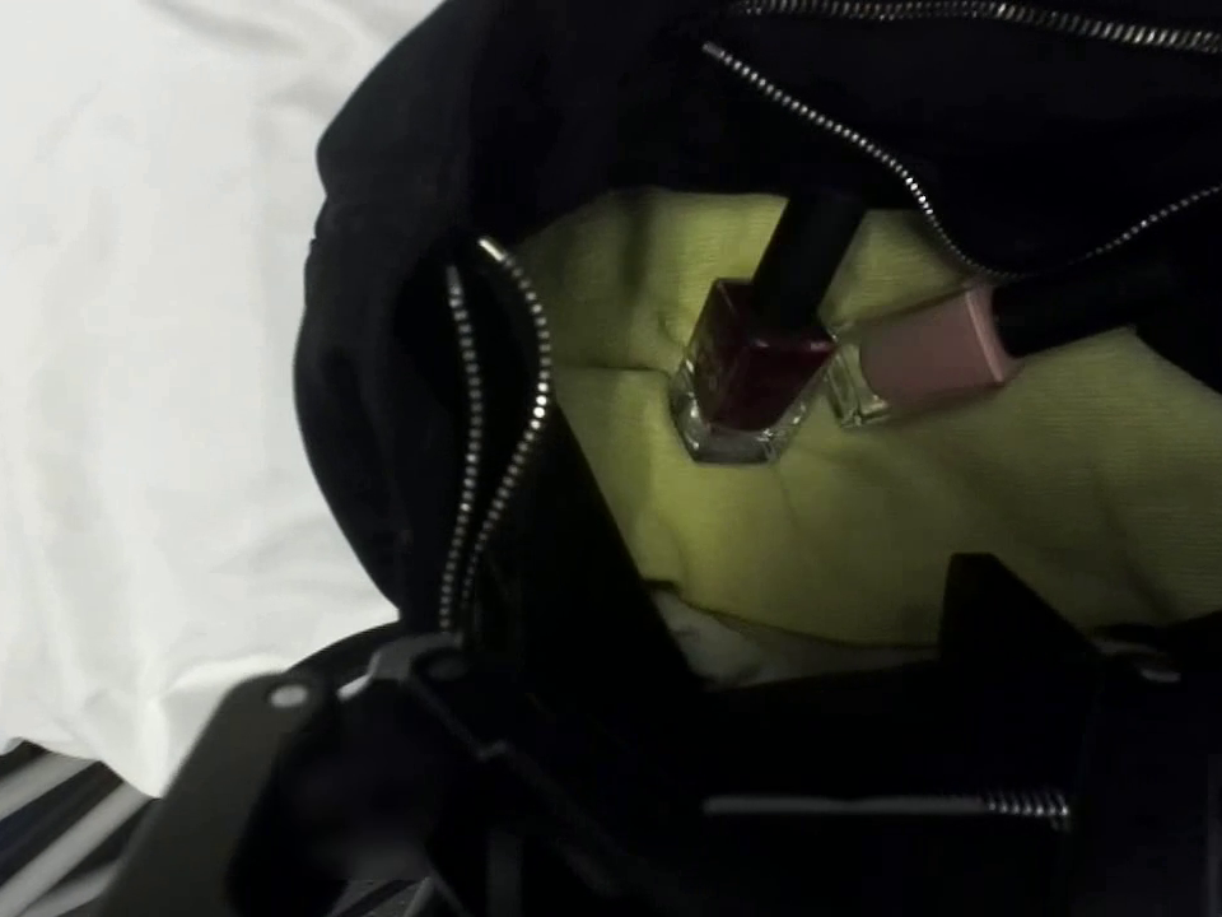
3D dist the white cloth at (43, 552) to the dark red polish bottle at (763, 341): 0.306 m.
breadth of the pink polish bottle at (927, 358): 0.023 m.
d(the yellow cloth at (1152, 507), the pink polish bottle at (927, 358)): 0.075 m.
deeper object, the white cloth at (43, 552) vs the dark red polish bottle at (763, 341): The white cloth.
